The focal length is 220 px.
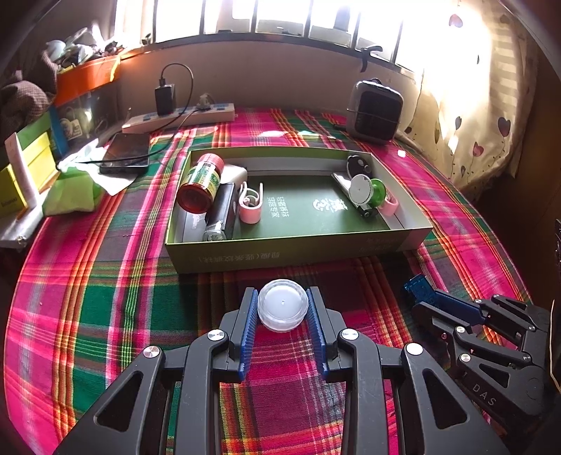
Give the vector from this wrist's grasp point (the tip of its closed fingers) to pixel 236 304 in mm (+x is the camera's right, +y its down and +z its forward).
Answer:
(-31, 13, 17)

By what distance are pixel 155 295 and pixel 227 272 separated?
0.061 metres

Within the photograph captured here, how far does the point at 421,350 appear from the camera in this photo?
62mm

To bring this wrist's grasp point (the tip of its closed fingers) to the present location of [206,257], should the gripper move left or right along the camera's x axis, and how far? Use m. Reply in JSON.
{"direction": "left", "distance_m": 0.051}

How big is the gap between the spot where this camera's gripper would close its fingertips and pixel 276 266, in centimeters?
4.1

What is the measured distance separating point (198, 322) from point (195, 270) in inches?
1.56

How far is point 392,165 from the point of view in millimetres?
347

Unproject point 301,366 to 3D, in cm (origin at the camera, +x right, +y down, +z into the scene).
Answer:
(1.4, 8.4, 12.2)

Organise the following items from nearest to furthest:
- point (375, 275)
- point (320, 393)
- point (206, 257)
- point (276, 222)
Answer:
point (320, 393)
point (206, 257)
point (375, 275)
point (276, 222)

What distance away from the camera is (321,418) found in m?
0.098

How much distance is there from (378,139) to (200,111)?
0.385m

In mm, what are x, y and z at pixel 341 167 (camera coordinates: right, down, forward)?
(85, -96, 276)

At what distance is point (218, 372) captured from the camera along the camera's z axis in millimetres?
65

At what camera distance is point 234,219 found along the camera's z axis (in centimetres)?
18.0

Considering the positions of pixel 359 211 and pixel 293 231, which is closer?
pixel 293 231

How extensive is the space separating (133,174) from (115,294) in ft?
0.587

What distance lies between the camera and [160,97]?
0.327m

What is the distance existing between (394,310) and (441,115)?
2.129 feet

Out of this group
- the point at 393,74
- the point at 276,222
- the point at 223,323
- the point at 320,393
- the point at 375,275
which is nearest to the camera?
the point at 223,323

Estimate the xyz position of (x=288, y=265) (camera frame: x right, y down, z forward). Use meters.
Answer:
(0.007, 0.022, 0.171)

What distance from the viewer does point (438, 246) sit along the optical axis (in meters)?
0.213

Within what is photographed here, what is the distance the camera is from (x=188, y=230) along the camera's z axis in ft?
0.604

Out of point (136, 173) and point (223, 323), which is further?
point (136, 173)

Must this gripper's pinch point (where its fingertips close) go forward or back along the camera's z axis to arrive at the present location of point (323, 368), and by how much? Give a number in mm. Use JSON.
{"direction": "back", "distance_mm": 63}

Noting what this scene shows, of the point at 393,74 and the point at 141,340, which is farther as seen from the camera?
the point at 393,74

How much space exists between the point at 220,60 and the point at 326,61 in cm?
28.2

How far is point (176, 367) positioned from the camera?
63mm
